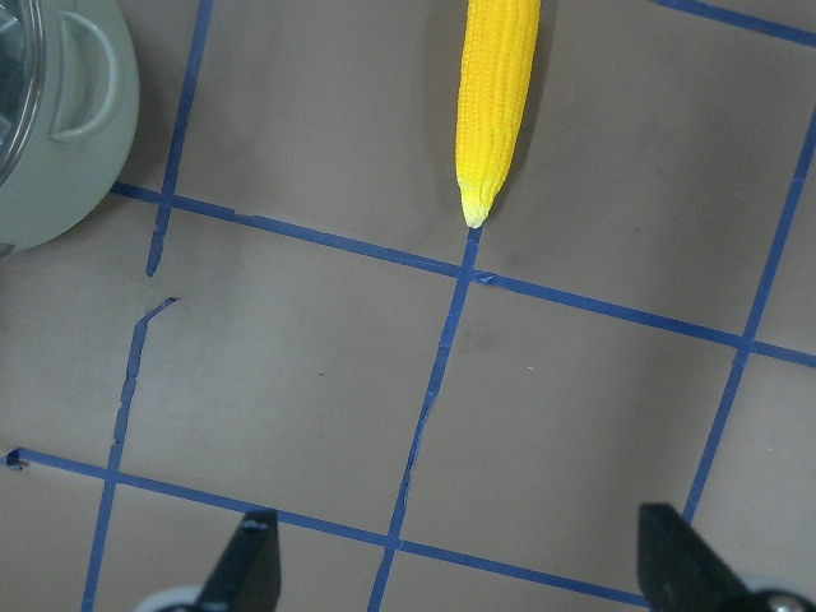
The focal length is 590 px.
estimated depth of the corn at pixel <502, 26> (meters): 0.406
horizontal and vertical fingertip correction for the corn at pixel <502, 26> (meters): right: 0.049; up: 0.225
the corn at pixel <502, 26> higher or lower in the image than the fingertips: higher
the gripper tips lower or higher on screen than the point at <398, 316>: lower
